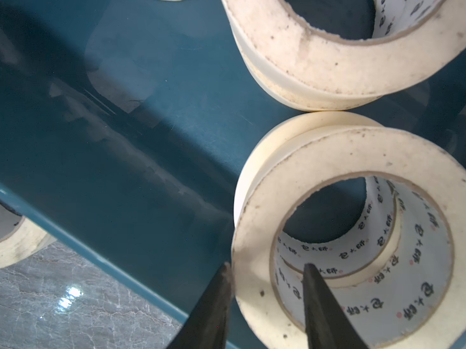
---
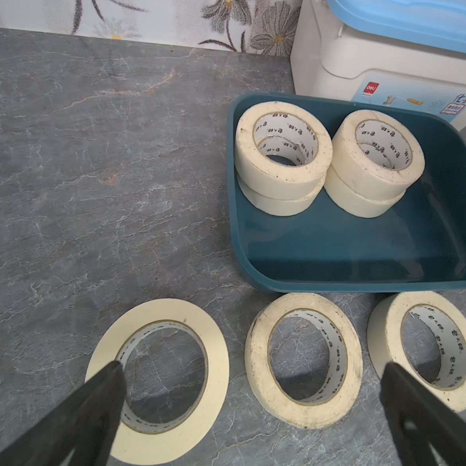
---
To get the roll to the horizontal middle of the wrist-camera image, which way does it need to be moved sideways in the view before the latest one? left
